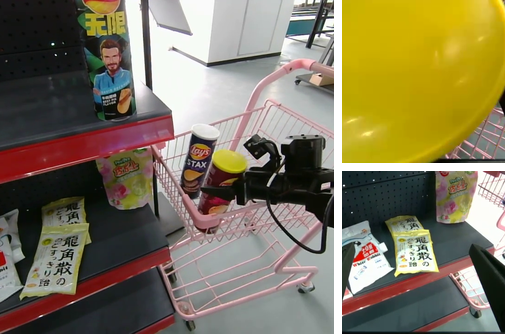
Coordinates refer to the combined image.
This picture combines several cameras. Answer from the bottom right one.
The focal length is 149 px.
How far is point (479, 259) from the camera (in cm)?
11.0
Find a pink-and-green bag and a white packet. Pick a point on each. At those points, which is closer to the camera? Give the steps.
Pink-and-green bag: pixel (454, 193), depth ≈ 55.6 cm
White packet: pixel (363, 257), depth ≈ 44.6 cm
Depths: 44.6 < 55.6
Closer to the camera: white packet
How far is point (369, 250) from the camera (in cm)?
45.6
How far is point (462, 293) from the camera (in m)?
0.824
